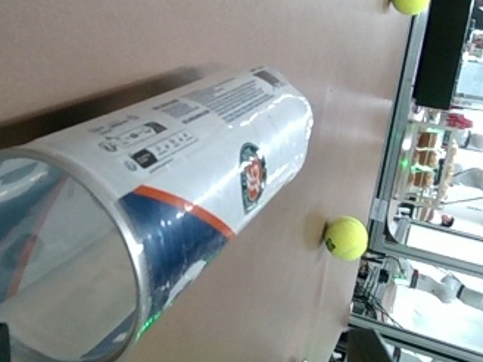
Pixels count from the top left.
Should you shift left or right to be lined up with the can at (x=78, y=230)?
left

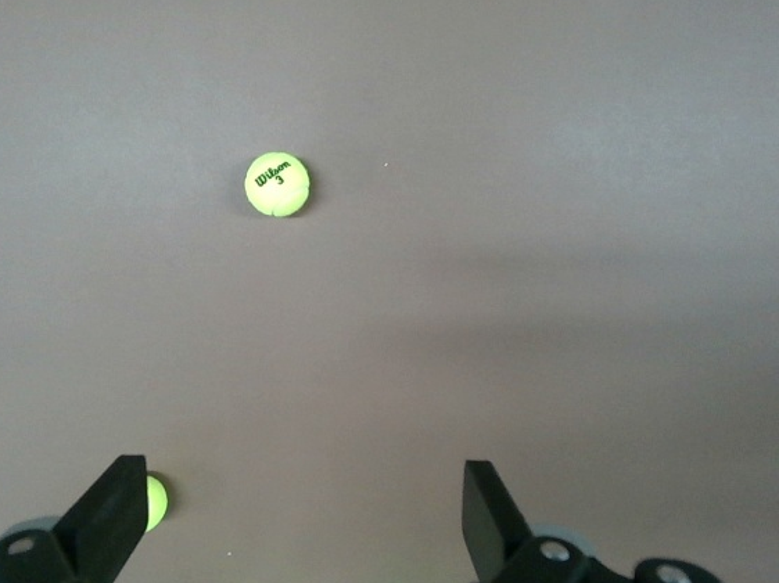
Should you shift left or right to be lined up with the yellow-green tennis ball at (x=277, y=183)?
left

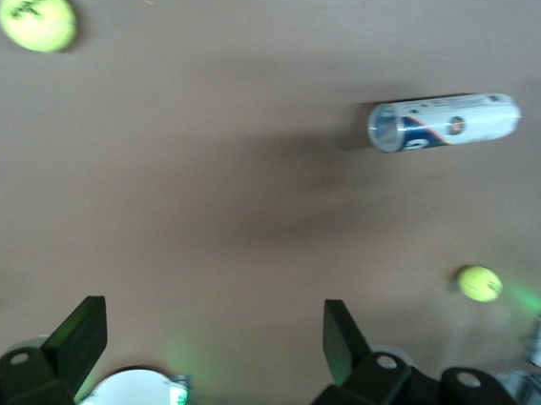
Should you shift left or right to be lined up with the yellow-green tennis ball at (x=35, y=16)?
left

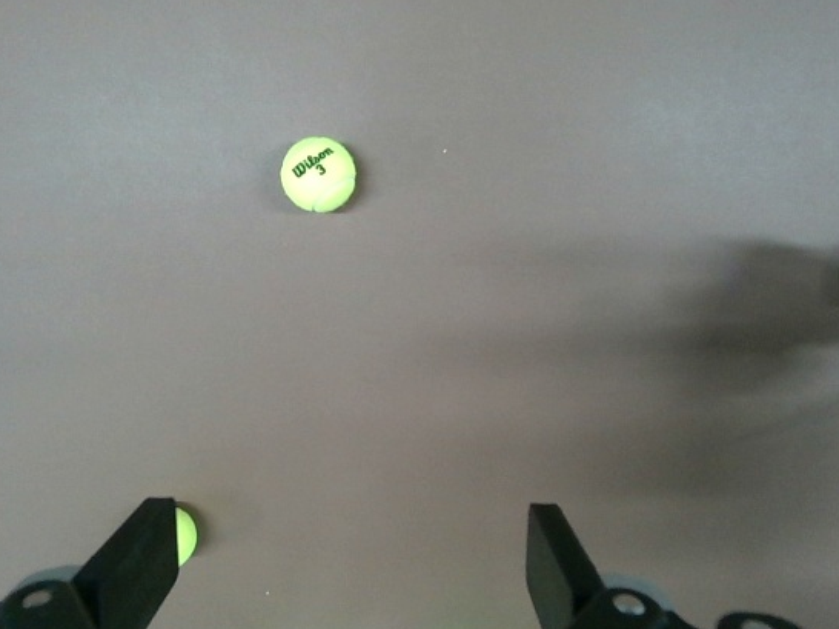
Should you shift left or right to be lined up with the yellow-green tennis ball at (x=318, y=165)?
left

